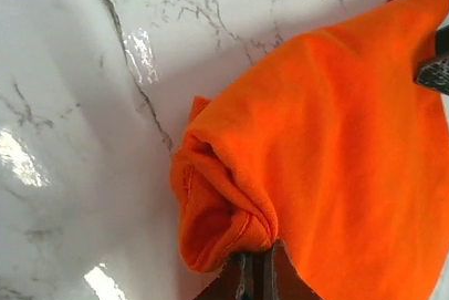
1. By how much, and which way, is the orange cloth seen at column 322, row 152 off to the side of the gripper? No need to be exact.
right by 1 inch
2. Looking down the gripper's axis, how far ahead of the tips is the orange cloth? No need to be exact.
2 inches
